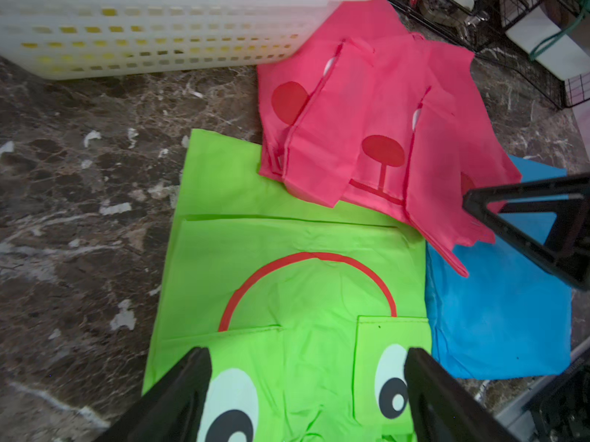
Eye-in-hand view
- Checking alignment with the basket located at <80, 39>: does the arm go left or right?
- Left.
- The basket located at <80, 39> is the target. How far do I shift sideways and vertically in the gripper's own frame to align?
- 130 mm to the left, then 111 mm up.
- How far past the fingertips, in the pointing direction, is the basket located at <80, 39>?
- Approximately 107 mm.
